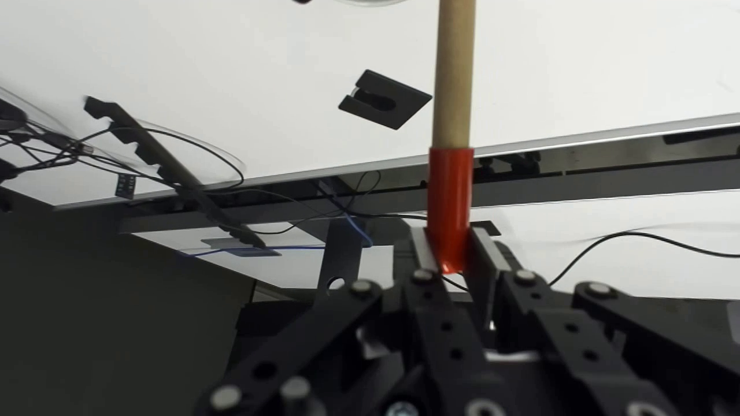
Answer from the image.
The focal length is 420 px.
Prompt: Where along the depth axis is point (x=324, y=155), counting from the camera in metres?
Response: 0.601m

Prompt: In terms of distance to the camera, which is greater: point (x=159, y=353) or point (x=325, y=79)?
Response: point (x=159, y=353)

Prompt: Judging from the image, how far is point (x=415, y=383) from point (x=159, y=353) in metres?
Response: 1.420m

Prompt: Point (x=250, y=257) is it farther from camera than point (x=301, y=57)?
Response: yep

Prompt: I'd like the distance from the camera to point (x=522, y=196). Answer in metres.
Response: 0.646m

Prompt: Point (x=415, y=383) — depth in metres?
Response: 0.090m

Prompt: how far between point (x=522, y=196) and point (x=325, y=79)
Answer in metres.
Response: 0.365m

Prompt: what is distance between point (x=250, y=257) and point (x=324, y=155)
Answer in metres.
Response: 0.733m

